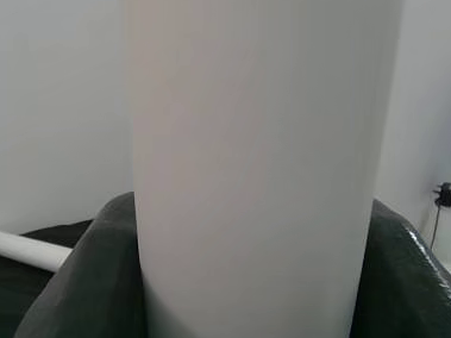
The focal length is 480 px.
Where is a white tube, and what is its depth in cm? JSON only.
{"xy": [268, 106], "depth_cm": 5.4}
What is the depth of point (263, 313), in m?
0.060
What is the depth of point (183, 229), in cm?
6.0
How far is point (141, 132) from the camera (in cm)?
6.2
